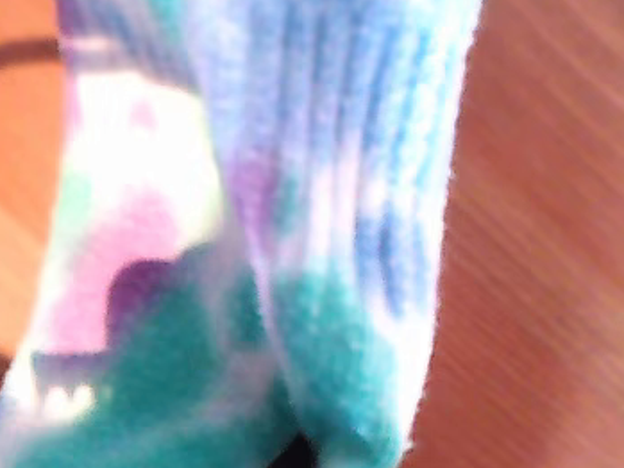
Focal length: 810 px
how far away is the point at (224, 420) from the camera in this shot
In metres, please.
roughly 0.131 meters

Range to the point at (15, 4)? In metres, please.
roughly 0.136 meters

What distance is the point at (81, 372) from the camera at? In metres, please.
roughly 0.136 meters

camera to the point at (124, 125) distance pls
In metres, please.
roughly 0.133 meters

